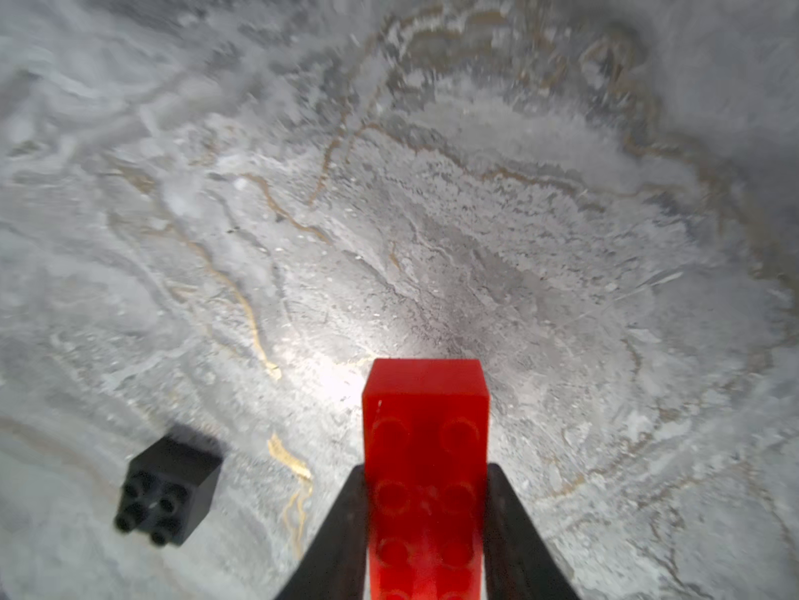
* **the red brick located at 424,409 vertical displacement from TCP boresight, wrist camera:** up 2.9 cm
* **sideways offset of the red brick located at 424,409 from fingertips:** left 0.2 cm
